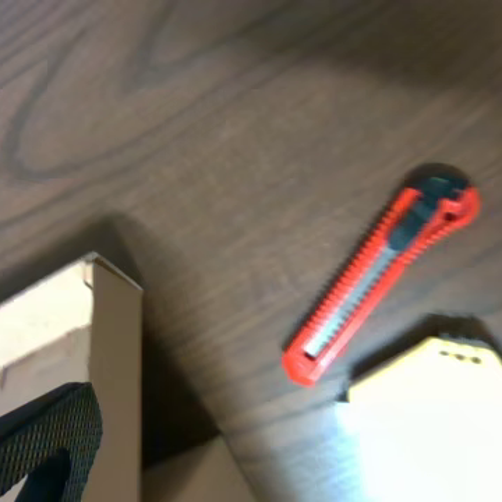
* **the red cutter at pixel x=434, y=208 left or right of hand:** Right
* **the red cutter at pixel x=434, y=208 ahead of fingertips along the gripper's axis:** 6.1 in
